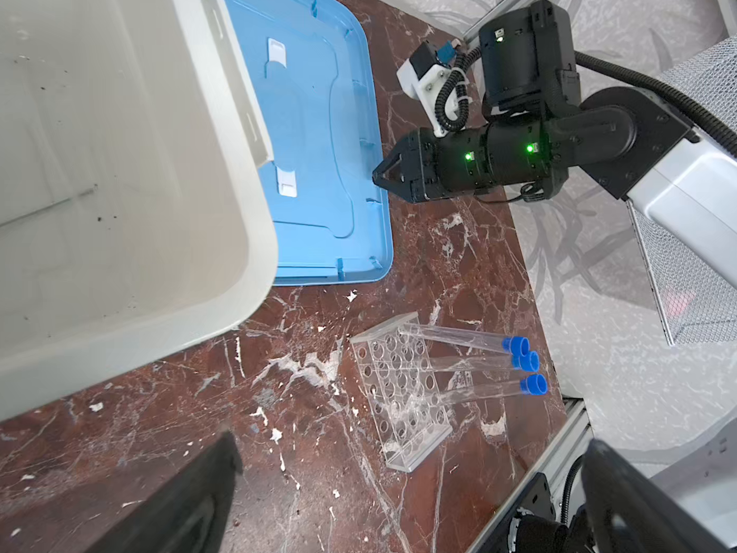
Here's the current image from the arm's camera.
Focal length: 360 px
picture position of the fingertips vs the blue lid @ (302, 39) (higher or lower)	Lower.
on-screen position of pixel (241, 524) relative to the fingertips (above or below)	Below.
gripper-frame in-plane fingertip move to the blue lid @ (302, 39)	Left 11.7 cm, up 11.7 cm.
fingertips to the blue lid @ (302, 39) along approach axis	41.6 cm.
